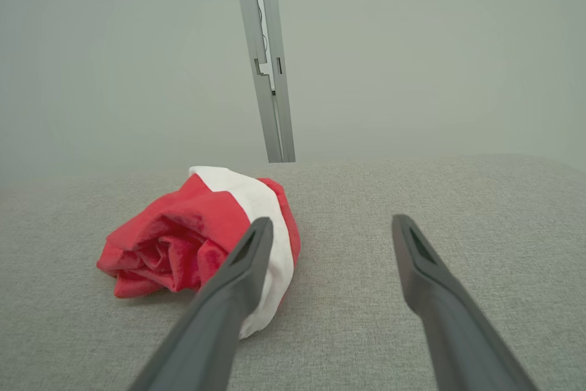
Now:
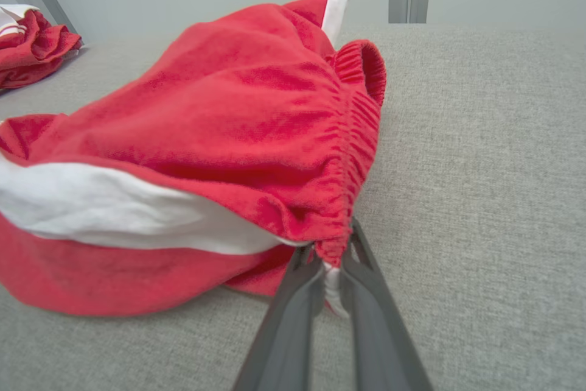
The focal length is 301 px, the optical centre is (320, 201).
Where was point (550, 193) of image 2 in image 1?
[318, 266]
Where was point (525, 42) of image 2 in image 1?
[329, 175]
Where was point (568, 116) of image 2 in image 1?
[337, 221]
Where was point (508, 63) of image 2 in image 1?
[314, 191]
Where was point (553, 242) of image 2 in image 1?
[314, 292]
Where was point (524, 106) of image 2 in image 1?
[316, 218]
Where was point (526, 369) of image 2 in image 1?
[291, 360]
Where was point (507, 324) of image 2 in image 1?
[285, 340]
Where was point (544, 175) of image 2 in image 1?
[317, 257]
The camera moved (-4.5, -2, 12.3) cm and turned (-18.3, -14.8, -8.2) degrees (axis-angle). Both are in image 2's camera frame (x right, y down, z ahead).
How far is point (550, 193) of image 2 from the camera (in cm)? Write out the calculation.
Match in image 1: (318, 266)
Lens distortion: small
With the camera's turn undone = (318, 266) rotated by (18.3, 14.8, 8.2) degrees = (395, 174)
Shift in x = 395 − 550 = -155 px
Pixels from centre = 395 − 320 = 75 px
Depth = (focal length × move right − pixels from centre × move ahead) ÷ shift = (301 × (-4.5) − 75 × 12.3) ÷ (-155) = (-1354.5 − 922.5) ÷ (-155) = -2277 ÷ (-155) = 14.7 cm
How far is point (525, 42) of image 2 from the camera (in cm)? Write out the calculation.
Match in image 1: (329, 175)
Lens distortion: too large to triangulate
Depth ≈ 25.3 cm
